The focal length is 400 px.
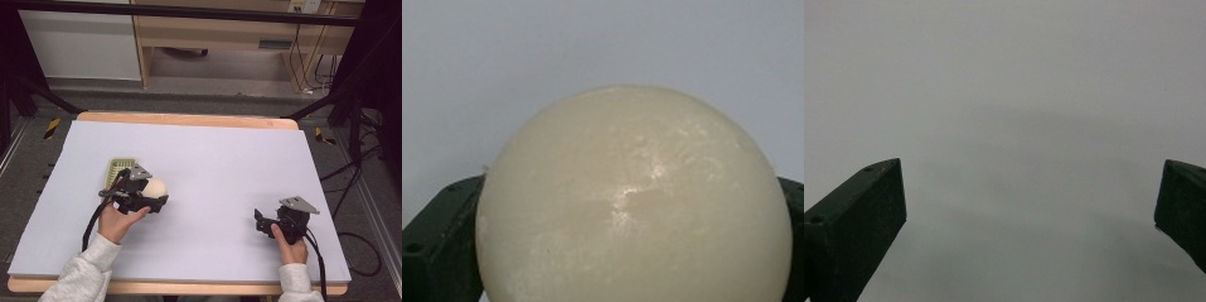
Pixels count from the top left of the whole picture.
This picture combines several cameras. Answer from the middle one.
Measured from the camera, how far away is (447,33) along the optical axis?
22.8 centimetres

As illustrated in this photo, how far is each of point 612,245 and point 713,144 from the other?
0.089 feet

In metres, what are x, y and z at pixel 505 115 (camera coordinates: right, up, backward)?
(-0.049, 0.018, -0.200)

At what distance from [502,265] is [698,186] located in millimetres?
38

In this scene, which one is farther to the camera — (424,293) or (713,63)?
(713,63)

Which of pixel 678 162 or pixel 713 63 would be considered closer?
pixel 678 162

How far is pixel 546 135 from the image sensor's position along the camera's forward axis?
3.10 inches

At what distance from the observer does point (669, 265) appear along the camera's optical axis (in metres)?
0.066

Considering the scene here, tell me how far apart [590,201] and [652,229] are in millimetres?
12

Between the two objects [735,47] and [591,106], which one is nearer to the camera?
[591,106]

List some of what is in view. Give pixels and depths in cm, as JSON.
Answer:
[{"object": "ball", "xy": [634, 238], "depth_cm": 6.7}]

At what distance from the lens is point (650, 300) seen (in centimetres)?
6.4

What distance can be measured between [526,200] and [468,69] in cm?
16.3

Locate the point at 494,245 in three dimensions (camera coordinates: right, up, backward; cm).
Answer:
(-2.0, -1.7, -7.1)

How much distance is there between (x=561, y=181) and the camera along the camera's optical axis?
2.84 inches

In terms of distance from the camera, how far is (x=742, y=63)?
231 millimetres

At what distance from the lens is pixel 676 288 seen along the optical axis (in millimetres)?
65

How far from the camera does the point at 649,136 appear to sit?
2.95 inches
